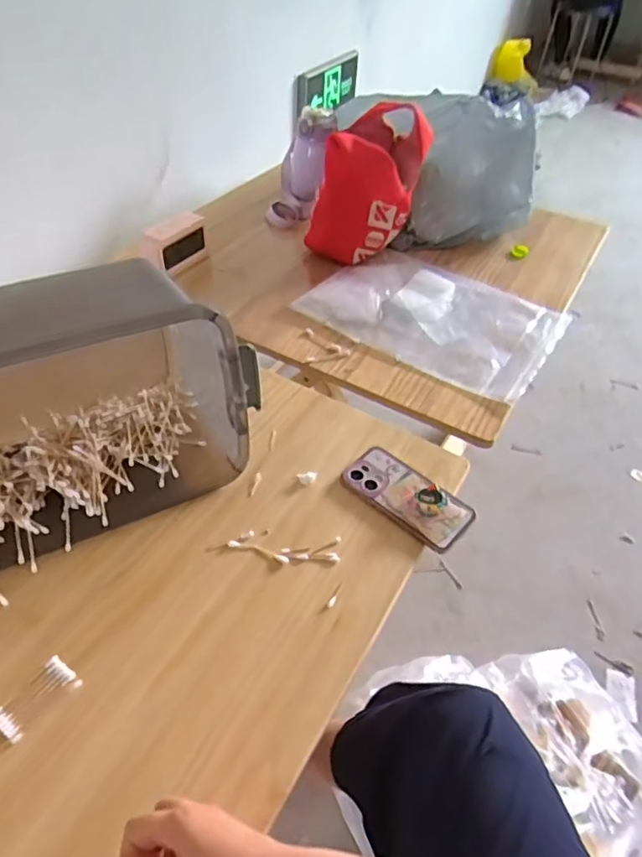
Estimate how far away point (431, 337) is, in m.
1.03
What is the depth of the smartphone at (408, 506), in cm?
74.6
